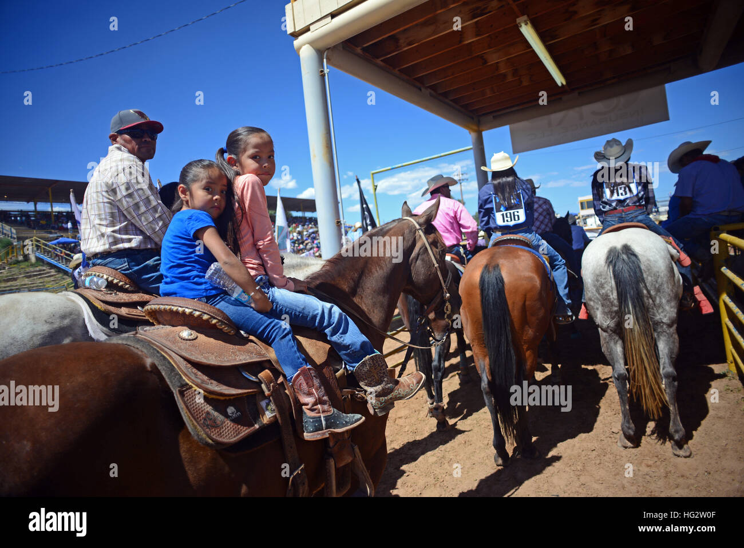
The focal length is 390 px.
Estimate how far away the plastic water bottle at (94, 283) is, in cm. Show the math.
Opposite edges: (84, 279), (107, 285)
Actual size ≈ 16.8 cm
Size in the image = √((107 - 84)² + (285 - 279)²) = 24 px
Depth = focal length · actual size / size in the image = 390 · 16.8 / 24 = 273.0 cm
